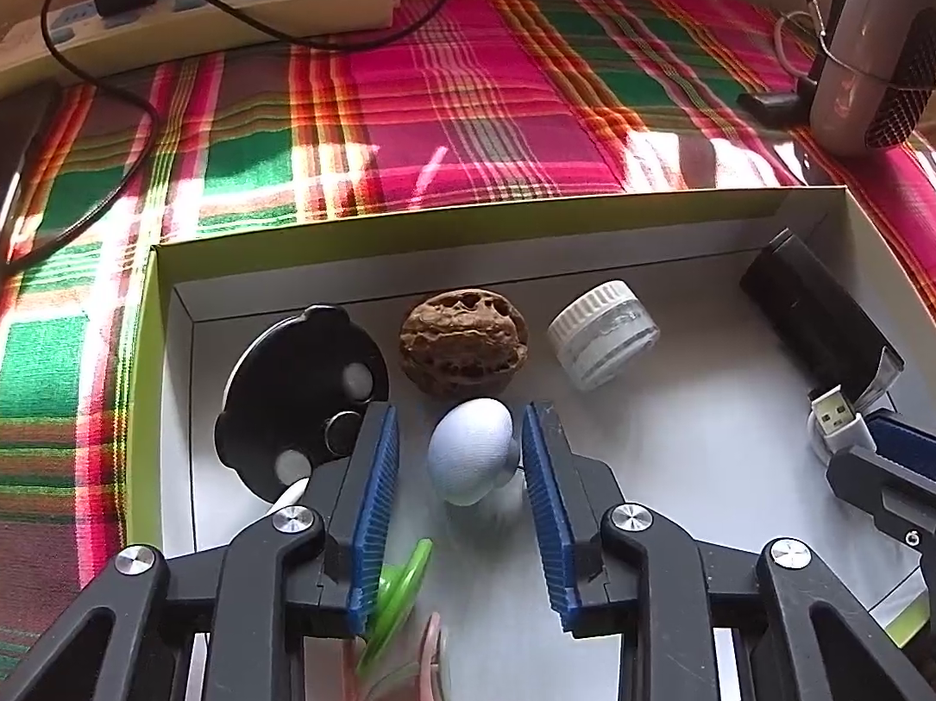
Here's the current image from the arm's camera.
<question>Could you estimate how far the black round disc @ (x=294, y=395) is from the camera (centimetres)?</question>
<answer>~10.9cm.</answer>
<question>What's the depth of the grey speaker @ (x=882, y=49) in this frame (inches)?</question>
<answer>~7.5in.</answer>
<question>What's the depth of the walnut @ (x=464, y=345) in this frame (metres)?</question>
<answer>~0.124m.</answer>
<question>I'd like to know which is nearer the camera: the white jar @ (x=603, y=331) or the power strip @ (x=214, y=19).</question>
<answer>The white jar.</answer>
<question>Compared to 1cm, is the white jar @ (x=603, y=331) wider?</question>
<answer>Yes.</answer>
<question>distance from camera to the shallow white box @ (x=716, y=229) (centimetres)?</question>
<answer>~17.0cm.</answer>
